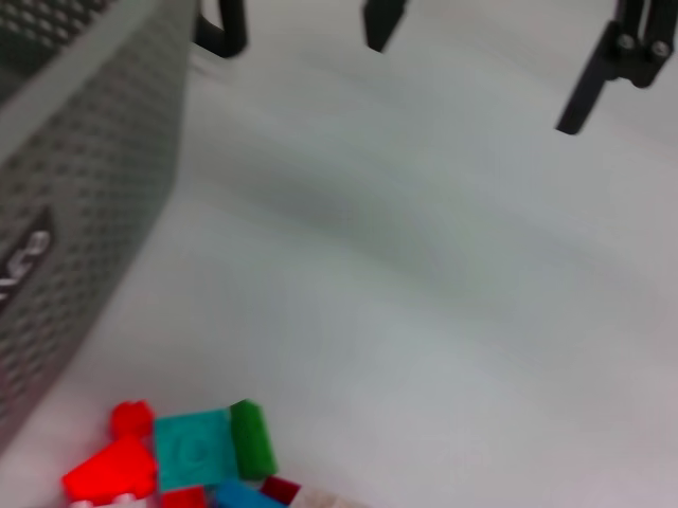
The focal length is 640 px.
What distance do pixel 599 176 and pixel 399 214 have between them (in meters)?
0.177

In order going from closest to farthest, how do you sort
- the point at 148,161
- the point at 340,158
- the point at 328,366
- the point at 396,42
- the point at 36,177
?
the point at 36,177 < the point at 148,161 < the point at 328,366 < the point at 340,158 < the point at 396,42

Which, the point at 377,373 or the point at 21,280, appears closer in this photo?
the point at 21,280

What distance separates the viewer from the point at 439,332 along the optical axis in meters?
0.351

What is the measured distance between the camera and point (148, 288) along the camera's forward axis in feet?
1.050

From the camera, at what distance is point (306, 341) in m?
0.326

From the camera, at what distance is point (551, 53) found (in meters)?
0.565

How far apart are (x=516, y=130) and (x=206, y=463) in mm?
340

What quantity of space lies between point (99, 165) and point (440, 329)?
0.201m

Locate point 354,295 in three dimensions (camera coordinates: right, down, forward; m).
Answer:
(0.012, 0.020, 0.351)

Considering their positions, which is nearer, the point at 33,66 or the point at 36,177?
the point at 36,177

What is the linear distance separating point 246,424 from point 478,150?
10.73 inches

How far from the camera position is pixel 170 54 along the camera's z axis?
258 millimetres

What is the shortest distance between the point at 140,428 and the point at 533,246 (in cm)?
26.5

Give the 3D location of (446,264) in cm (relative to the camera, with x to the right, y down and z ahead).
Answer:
(6.8, 0.3, 38.4)

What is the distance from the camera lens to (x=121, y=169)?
249 mm

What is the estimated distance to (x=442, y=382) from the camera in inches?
13.09

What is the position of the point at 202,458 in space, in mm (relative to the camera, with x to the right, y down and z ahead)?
(-54, 84, 271)

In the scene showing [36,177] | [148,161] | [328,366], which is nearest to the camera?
[36,177]

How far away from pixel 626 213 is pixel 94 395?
37.0 centimetres

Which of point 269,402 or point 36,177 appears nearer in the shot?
point 36,177

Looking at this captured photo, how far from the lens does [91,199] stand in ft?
0.757

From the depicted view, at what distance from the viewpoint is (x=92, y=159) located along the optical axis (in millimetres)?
219
